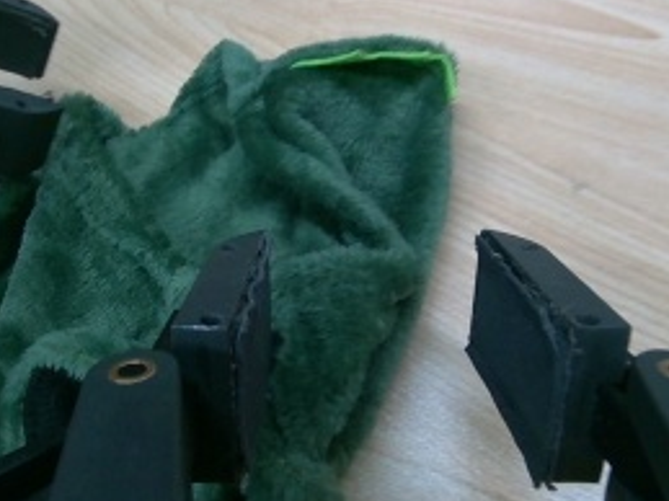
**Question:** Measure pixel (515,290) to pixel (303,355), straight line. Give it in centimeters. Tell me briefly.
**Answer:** ~3.4 cm

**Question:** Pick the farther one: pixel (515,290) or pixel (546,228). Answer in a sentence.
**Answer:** It's pixel (546,228).

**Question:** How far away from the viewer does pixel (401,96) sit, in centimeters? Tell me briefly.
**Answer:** 14.8 cm from the camera.

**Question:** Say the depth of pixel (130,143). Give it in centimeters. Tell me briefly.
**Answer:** About 17.2 cm from the camera.

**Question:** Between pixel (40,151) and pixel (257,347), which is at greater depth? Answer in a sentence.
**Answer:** That's pixel (40,151).

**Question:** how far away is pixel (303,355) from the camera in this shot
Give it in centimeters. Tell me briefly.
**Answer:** Looks like 9.0 cm.

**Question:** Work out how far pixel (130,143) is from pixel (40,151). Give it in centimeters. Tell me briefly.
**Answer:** Somewhere around 2.7 cm.

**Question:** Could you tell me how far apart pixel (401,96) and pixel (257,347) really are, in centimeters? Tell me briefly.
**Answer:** 9.0 cm

